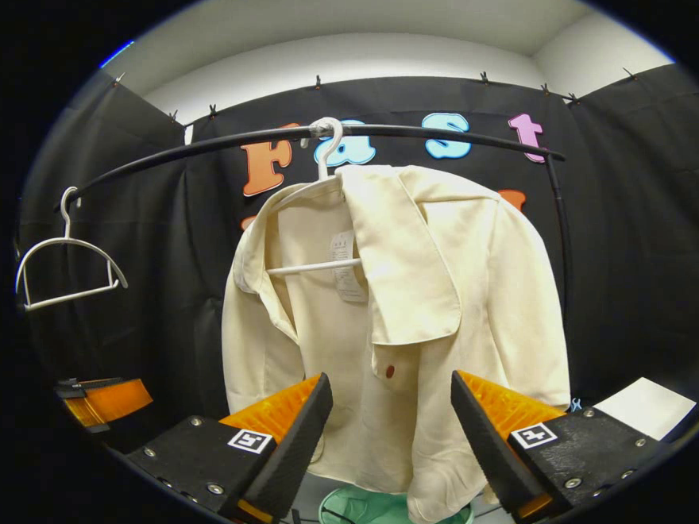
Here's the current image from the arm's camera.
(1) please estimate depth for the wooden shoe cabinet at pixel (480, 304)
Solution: No wooden shoe cabinet in view
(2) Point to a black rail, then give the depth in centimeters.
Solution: (384, 131), 28.8 cm
